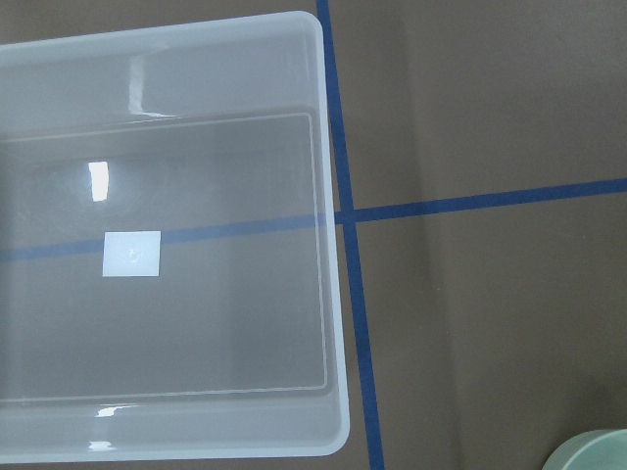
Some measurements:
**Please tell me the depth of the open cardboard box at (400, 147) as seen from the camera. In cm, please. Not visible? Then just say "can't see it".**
can't see it

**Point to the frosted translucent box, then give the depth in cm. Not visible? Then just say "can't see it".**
(196, 324), 33.6 centimeters

